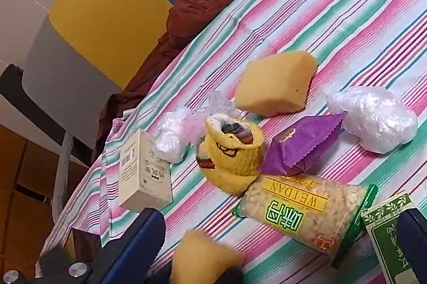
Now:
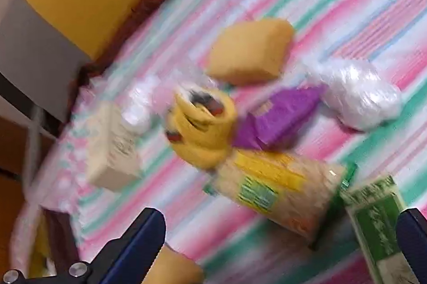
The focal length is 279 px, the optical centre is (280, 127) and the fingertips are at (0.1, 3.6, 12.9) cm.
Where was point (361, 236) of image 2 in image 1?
[380, 252]
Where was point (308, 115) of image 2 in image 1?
[330, 141]
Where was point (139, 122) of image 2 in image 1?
[171, 150]
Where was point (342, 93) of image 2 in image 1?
[361, 120]
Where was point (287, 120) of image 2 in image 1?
[310, 145]
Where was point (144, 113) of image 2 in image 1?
[176, 142]
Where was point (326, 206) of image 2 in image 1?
[347, 225]
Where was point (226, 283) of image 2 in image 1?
out of view
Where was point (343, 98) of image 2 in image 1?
[362, 124]
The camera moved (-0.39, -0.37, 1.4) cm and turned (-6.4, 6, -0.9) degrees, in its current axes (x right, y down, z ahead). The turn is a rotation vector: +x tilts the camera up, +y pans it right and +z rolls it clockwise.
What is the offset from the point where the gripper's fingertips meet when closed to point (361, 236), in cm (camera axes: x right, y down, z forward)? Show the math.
In image 1: (380, 252)
Lens distortion: too large to triangulate
Depth ≈ 13.4 cm
Right of the camera ≈ 4.3 cm
Down from the camera ≈ 5.7 cm
From the fingertips = (right, down, depth) - fingertips = (4.3, 5.7, 13.4) - (0.1, 3.6, 12.9) = (4.2, 2.1, 0.5) cm
Would the fingertips close on that exact spot? no
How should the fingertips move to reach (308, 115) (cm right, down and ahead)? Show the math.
In image 1: (330, 141)
Lens distortion: small
Without the rotation = (330, 141) rotated by (6.4, -6, 0.9) degrees = (300, 110)
Shift in x = 300 - 308 = -8 px, too small to triangulate
Depth ≈ 17.8 cm
Right of the camera = (x - centre x) * depth / focal length = (308 - 280) * 17.8 / 279 = 1.8 cm
Down from the camera = (y - centre y) * depth / focal length = (115 - 127) * 17.8 / 279 = -0.8 cm
From the fingertips = (right, down, depth) - fingertips = (1.8, -0.8, 17.8) - (0.1, 3.6, 12.9) = (1.7, -4.4, 4.9) cm
Would the fingertips close on that exact spot? no
